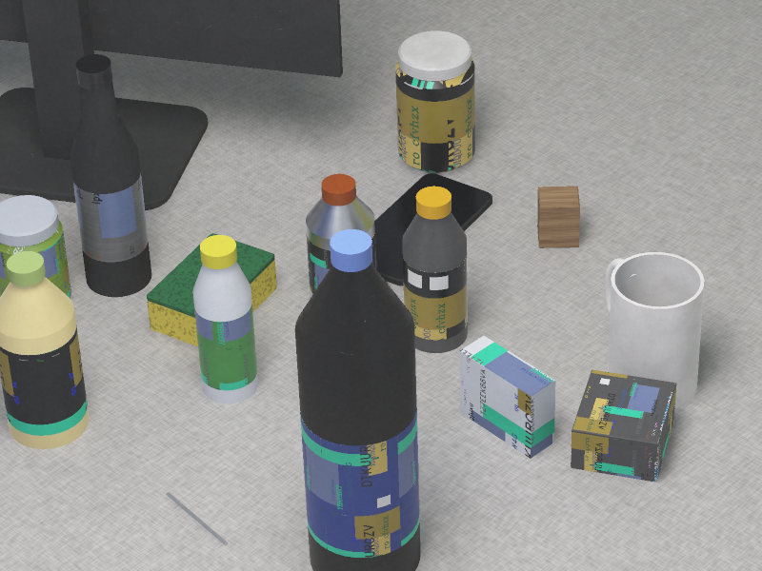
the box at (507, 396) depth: 2.0 metres
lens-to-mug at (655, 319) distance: 2.0 metres
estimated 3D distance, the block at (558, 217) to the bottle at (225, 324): 0.4 metres
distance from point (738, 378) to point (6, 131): 0.8 metres
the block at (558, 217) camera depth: 2.2 metres
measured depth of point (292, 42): 2.2 metres
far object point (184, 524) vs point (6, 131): point (6, 131)
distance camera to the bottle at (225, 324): 2.0 metres
